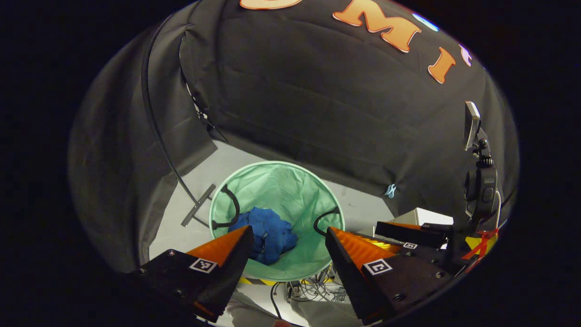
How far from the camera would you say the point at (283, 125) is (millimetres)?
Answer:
772 millimetres.
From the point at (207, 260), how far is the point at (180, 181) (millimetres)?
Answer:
459 millimetres.
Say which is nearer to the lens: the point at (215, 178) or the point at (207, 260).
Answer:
The point at (207, 260).
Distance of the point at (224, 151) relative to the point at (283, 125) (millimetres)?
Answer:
422 millimetres.
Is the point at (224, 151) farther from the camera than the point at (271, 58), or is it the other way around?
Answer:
The point at (224, 151).
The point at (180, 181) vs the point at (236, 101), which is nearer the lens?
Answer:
The point at (180, 181).
